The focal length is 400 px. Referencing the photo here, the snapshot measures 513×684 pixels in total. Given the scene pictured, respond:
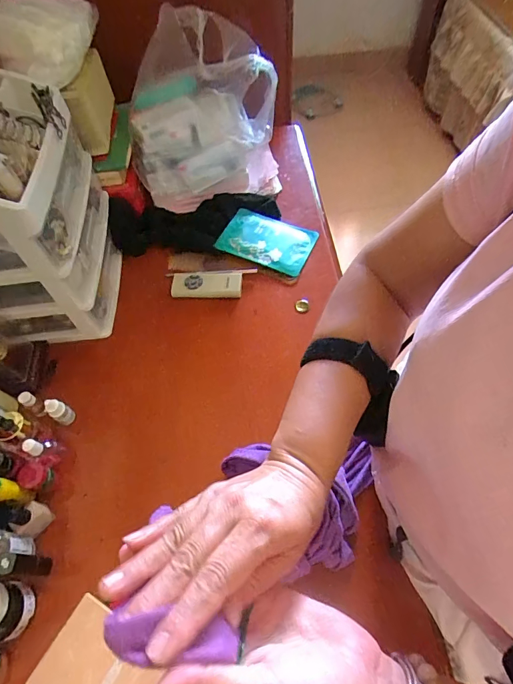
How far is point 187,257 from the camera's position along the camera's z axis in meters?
0.65

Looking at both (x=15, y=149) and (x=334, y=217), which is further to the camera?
(x=334, y=217)

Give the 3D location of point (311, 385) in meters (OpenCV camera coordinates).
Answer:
(0.045, 0.035, 0.324)

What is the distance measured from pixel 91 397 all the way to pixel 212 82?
1.501 ft

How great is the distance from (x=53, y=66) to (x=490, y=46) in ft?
5.66

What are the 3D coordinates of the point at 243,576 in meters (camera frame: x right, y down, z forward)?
(-0.007, 0.130, 0.219)

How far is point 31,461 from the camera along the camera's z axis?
1.512 ft

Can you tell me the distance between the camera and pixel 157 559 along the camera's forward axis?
22.5 centimetres

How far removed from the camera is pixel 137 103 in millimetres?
668

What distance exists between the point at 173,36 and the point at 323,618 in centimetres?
70.9

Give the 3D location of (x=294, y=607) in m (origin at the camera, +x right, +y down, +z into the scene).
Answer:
(0.024, 0.164, 0.244)

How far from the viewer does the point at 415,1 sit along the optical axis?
2.05m

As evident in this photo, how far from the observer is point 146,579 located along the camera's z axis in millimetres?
216

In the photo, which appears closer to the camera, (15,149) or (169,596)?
(169,596)

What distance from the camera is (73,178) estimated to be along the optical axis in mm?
522

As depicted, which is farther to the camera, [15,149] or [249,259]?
[249,259]

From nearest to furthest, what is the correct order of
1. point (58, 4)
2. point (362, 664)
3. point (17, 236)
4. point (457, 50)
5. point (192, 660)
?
point (192, 660)
point (362, 664)
point (17, 236)
point (58, 4)
point (457, 50)

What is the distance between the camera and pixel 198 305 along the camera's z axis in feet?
1.98

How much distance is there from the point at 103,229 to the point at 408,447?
0.53 metres

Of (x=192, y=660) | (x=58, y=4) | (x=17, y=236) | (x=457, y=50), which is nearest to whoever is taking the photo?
(x=192, y=660)

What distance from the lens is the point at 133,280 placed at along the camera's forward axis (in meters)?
0.62

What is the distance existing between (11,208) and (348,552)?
1.576 feet

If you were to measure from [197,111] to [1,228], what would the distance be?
0.39 metres
